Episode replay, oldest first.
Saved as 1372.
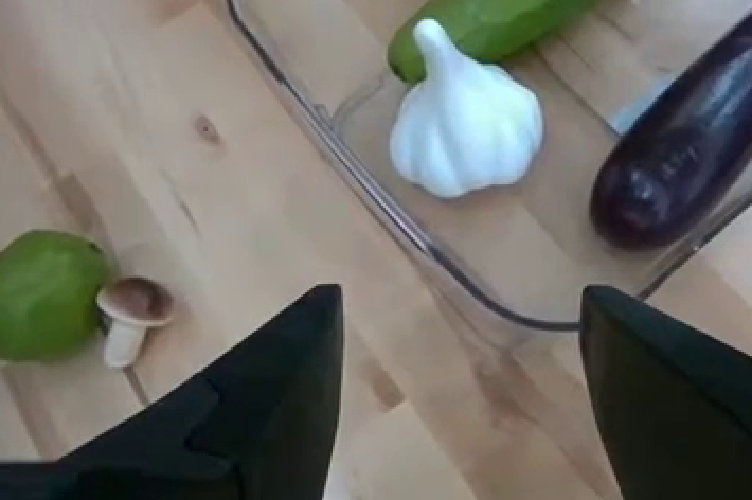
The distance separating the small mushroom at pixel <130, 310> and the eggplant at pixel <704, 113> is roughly 23.6 centimetres.
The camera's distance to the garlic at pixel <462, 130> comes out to 25.7 centimetres.
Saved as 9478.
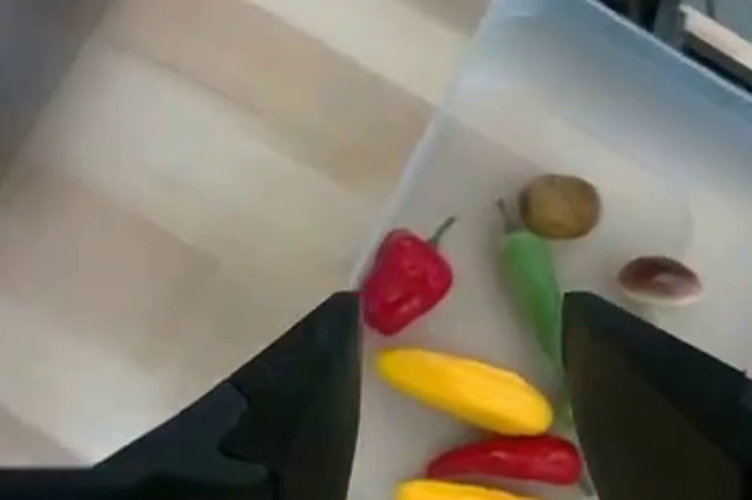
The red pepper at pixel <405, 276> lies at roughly 23.0 centimetres from the camera.
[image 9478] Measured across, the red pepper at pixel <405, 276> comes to 2.6 centimetres.
